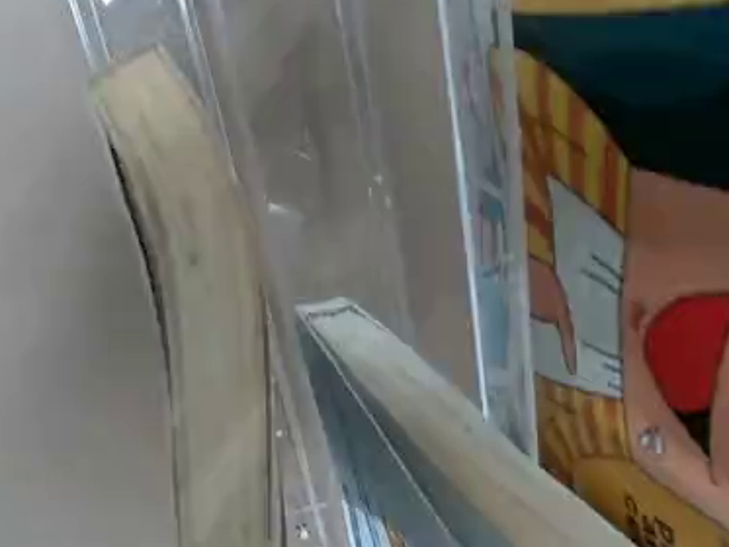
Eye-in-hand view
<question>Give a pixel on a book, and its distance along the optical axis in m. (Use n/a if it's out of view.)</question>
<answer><214, 448>, 0.11 metres</answer>
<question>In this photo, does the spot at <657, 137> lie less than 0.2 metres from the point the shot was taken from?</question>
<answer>Yes</answer>
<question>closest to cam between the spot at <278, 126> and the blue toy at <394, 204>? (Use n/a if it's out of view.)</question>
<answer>n/a</answer>
